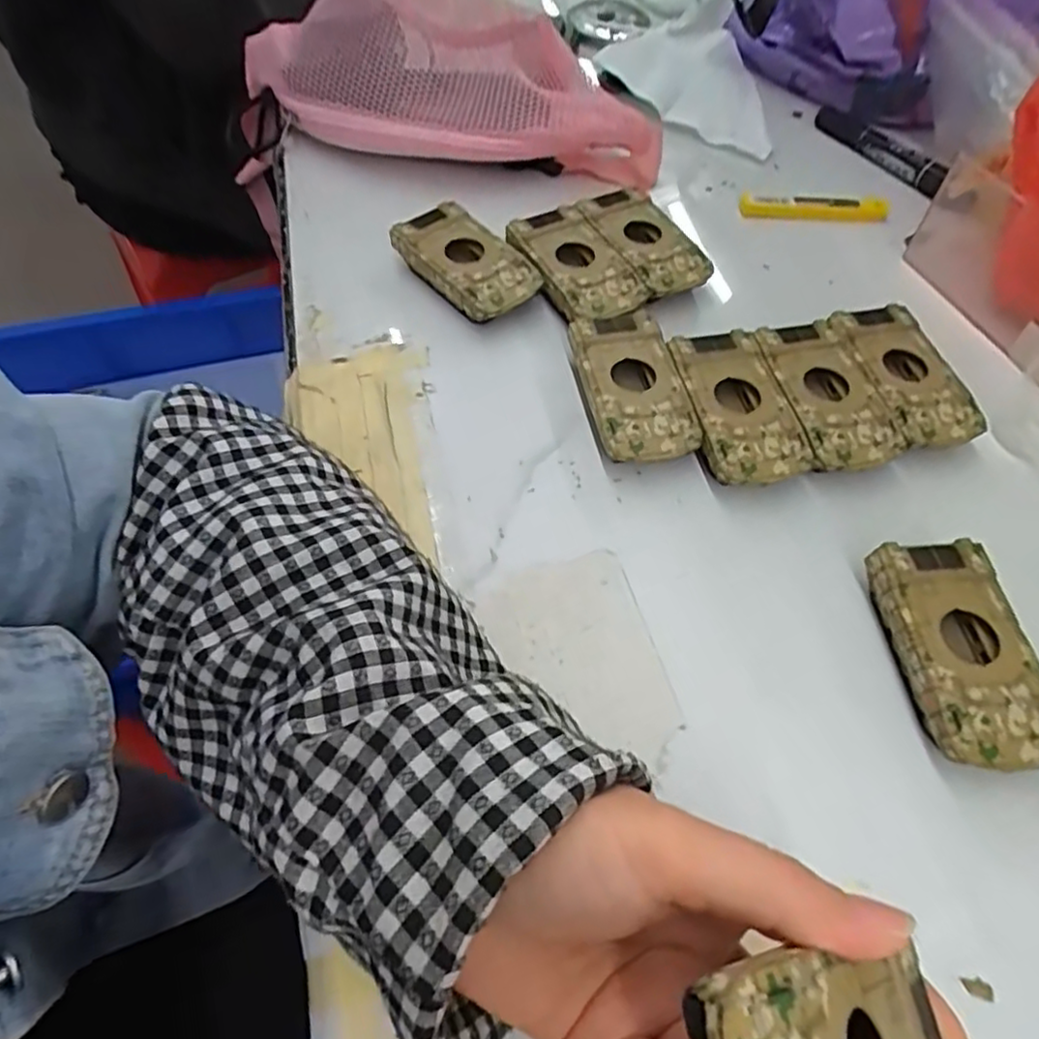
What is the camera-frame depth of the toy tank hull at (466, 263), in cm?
40.9
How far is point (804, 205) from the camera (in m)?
0.463
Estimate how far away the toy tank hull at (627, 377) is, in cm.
36.0
